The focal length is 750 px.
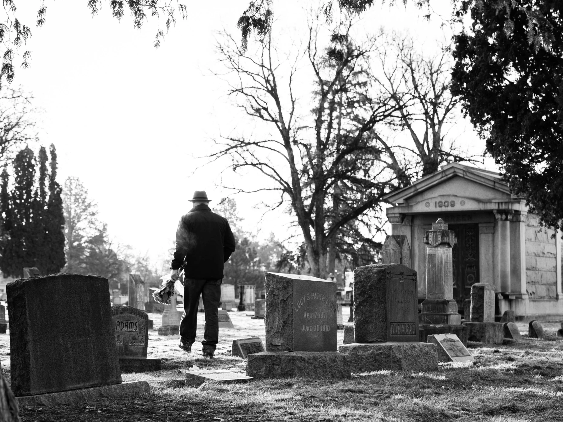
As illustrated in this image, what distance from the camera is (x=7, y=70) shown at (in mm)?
10352

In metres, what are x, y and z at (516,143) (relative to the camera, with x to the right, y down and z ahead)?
(5.00, -1.44, 15.84)

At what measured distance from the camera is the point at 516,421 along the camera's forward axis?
5.10 meters

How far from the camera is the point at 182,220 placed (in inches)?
376

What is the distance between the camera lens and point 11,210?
49.3m

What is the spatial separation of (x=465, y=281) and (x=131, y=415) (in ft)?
66.5

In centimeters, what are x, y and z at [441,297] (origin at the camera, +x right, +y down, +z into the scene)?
(344, 187, 1602)

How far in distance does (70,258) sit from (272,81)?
1434 inches

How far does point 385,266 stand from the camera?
962 cm

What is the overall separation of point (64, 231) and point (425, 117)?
3669 centimetres

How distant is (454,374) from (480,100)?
933cm

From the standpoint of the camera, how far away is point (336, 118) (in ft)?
93.9

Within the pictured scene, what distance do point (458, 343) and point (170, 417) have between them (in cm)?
632

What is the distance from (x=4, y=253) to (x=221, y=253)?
142 feet

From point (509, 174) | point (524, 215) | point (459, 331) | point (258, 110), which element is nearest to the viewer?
point (459, 331)

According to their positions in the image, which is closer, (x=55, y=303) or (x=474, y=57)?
(x=55, y=303)

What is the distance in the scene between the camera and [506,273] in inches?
912

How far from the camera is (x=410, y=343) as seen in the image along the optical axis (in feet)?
29.4

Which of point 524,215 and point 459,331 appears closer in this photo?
point 459,331

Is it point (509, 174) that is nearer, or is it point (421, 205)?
point (509, 174)

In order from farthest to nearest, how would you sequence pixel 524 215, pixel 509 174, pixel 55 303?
pixel 524 215
pixel 509 174
pixel 55 303

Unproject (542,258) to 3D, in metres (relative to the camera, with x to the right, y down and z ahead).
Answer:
(8.72, 1.60, 24.79)

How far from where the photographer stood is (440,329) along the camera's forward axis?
42.1 ft
